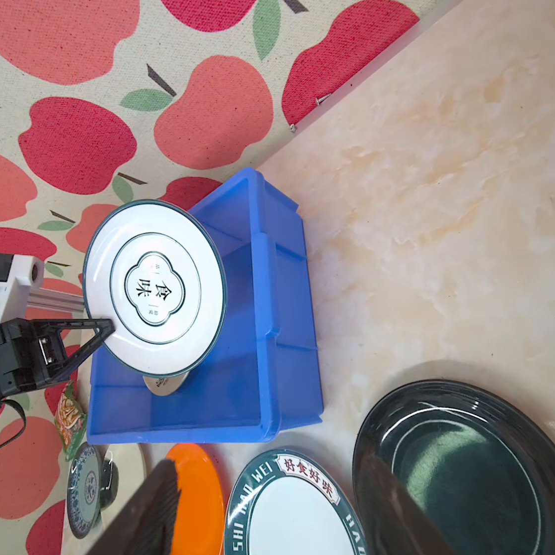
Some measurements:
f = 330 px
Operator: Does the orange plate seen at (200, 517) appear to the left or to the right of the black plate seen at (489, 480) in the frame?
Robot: left
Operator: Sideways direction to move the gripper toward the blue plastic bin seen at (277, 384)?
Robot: right
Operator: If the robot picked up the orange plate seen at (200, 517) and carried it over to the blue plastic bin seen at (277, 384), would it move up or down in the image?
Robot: up
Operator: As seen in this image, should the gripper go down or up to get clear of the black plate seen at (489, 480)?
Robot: up
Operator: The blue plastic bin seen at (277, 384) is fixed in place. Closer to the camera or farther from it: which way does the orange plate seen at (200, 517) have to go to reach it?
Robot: closer
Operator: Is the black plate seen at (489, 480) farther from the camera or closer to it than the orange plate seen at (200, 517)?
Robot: closer
